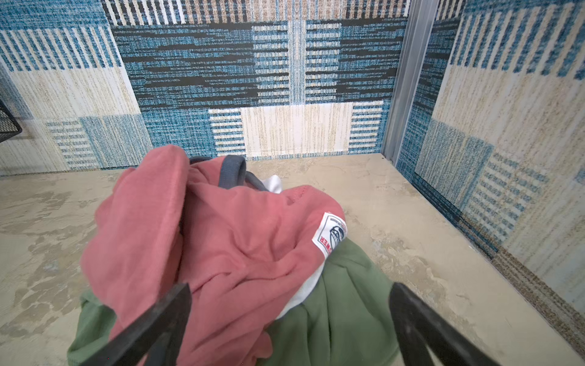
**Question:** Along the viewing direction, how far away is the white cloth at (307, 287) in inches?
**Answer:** ~6.4 inches

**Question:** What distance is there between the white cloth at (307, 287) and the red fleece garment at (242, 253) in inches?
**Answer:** ~2.3 inches

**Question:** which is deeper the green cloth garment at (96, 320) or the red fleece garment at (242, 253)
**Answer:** the green cloth garment

